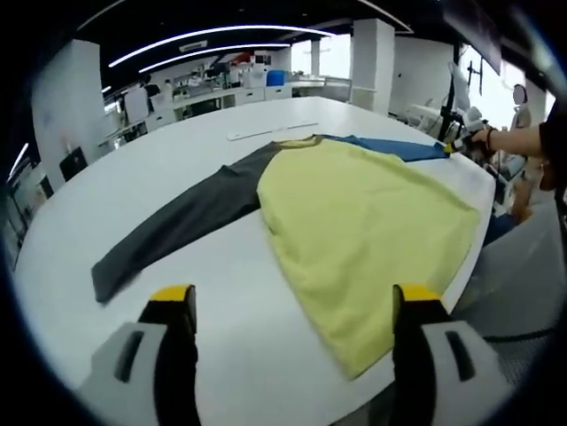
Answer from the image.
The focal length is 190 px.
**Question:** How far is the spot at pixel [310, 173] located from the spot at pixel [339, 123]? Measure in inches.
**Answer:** around 14.9in

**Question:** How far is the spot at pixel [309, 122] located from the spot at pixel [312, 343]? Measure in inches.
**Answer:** around 24.3in

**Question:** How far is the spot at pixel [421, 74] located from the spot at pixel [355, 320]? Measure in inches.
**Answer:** around 216.8in

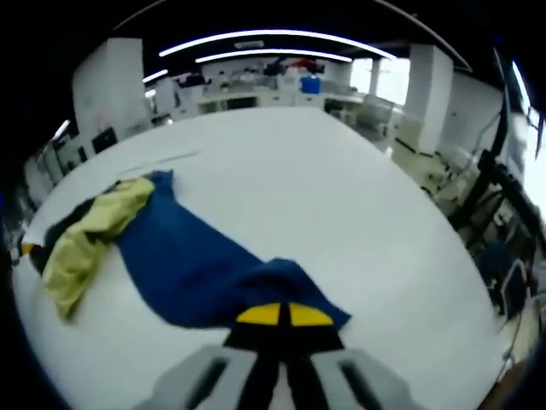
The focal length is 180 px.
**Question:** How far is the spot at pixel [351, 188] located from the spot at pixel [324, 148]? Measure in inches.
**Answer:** around 6.4in

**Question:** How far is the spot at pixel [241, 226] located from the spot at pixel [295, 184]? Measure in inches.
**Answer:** around 4.3in

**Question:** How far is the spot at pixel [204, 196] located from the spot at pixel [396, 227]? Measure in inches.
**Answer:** around 10.6in

